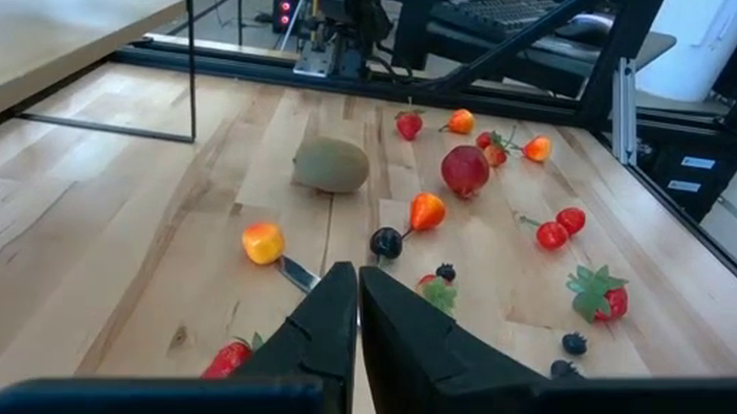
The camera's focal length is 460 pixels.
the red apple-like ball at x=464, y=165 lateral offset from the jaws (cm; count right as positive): +13.4
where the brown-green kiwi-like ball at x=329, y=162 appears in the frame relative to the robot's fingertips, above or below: above
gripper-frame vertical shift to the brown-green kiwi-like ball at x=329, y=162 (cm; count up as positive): -5.3
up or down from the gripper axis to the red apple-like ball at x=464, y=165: down
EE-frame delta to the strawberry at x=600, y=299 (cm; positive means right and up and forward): (+19.3, -12.1, +18.7)
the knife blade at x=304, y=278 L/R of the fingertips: left
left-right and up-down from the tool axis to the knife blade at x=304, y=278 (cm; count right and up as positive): (-2.0, -11.0)
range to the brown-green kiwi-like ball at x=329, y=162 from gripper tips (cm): 31.8
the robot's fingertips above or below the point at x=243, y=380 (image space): above
